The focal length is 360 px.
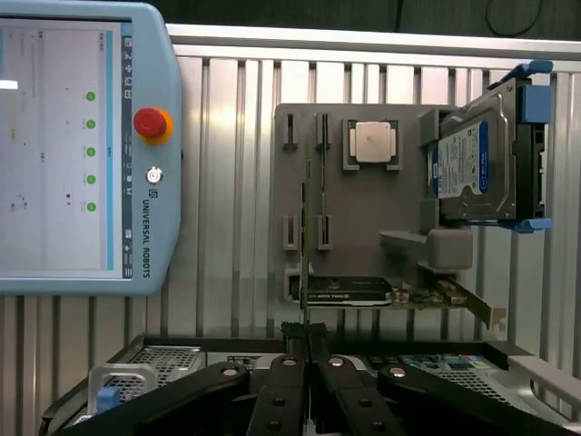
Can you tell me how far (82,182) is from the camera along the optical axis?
0.36m

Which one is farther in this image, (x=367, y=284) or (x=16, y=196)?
(x=16, y=196)

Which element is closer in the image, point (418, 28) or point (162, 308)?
point (162, 308)

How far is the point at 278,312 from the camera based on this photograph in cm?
40.1

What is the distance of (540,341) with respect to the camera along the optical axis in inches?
16.33

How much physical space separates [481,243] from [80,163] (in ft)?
1.46

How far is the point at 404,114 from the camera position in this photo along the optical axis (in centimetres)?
39.6

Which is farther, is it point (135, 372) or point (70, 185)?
point (70, 185)

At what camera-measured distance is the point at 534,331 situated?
412 millimetres

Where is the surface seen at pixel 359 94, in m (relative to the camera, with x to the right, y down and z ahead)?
(0.078, -0.144, 0.403)

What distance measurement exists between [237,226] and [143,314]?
0.14 metres

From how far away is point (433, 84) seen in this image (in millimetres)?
404

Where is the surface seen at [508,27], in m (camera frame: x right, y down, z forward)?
(0.801, -0.711, 1.292)

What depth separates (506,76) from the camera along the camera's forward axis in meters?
0.26

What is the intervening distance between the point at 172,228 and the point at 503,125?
1.000ft

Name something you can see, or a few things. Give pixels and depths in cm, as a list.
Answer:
- grey holder (364, 213): 39.5 cm

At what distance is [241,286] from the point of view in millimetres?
400

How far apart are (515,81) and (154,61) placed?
0.32 meters
